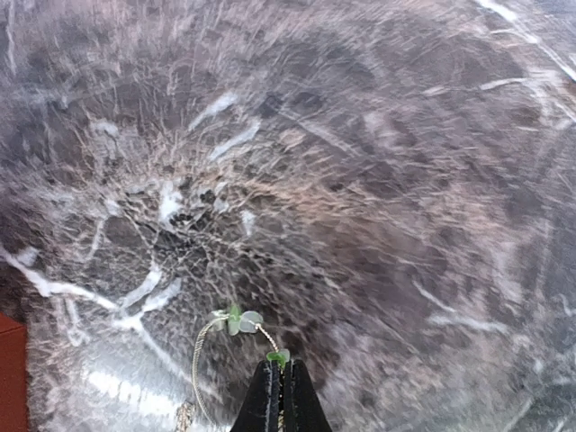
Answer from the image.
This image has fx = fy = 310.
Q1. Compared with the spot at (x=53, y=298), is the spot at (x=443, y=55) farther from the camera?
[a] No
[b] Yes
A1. b

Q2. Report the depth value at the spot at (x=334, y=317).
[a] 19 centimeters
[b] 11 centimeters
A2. b

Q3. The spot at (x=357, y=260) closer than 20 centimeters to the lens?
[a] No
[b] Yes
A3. b

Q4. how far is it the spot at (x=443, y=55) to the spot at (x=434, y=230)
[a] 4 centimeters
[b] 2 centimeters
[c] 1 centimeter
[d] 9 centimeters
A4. d

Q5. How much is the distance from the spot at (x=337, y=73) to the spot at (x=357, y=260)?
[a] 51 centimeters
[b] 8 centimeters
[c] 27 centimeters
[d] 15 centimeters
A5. b

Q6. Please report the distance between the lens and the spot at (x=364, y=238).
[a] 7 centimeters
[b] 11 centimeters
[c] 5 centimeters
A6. b

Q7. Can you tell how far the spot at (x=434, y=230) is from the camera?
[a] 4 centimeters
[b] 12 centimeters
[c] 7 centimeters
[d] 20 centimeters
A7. b

